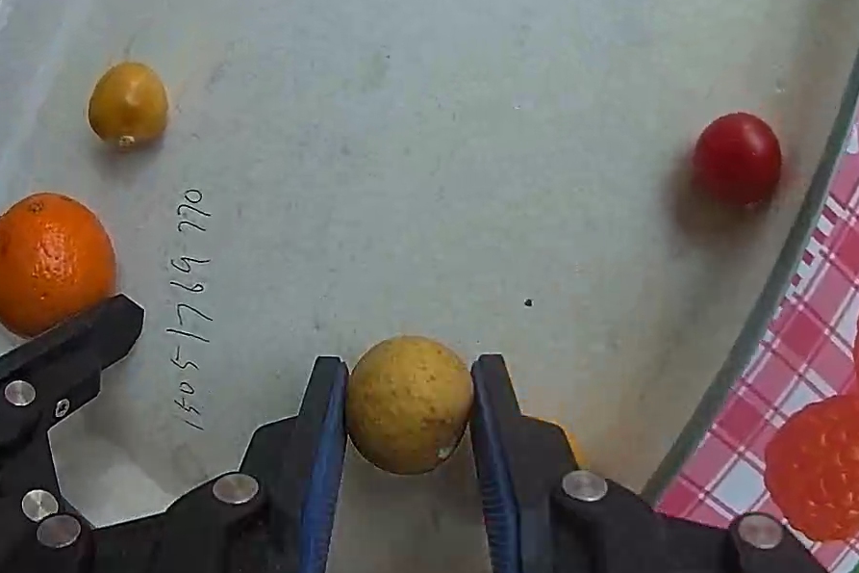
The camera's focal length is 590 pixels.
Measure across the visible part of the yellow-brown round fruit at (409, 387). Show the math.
Physical size ≈ 2.8 cm
Edges: (404, 476), (413, 336)
Size in the image = √((413 - 404)² + (476 - 336)²) = 140 px
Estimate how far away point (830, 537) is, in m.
0.117
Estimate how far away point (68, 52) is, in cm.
16.3
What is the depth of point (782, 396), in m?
0.124
